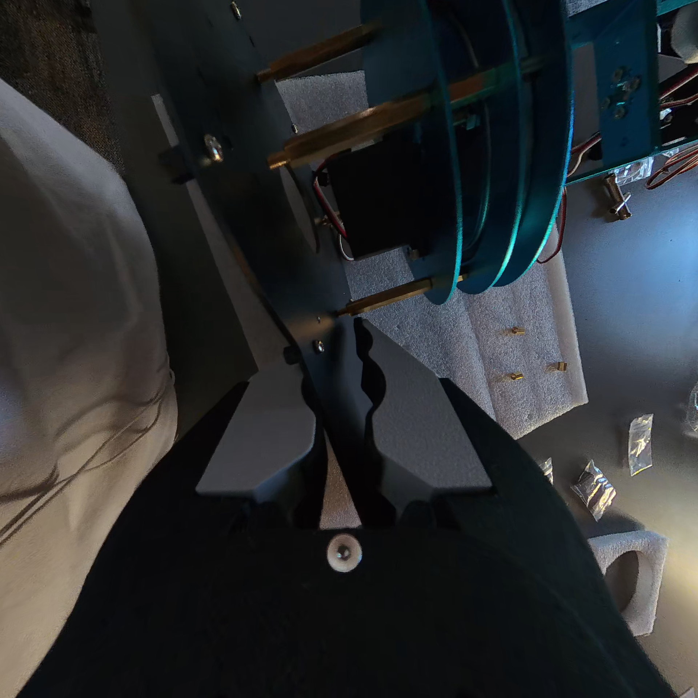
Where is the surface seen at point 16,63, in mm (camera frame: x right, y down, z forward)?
(-1045, -897, 922)

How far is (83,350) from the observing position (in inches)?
4.96

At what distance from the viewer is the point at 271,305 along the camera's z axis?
72 mm

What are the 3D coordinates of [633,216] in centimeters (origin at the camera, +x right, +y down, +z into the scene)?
(28.7, -13.4, 29.5)

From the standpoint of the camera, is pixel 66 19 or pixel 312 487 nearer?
pixel 312 487

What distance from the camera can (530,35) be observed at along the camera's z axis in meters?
0.071

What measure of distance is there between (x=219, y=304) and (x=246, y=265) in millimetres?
139

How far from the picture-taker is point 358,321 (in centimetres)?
13.7

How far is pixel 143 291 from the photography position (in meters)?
0.162

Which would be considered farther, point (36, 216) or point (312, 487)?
point (36, 216)

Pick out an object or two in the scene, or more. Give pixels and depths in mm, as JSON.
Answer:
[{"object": "white foam sheet", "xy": [509, 340], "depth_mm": 259}, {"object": "counter", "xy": [623, 302], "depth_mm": 301}, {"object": "dark base plate", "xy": [264, 227], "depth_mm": 82}, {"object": "blue round discs", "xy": [529, 188], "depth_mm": 87}]

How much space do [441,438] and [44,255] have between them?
6.30 inches

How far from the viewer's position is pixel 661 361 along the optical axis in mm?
327

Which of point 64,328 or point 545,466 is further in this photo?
point 545,466

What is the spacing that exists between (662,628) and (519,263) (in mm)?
574

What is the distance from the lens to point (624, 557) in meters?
0.335

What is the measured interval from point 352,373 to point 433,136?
0.085 metres

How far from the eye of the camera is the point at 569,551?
54 mm
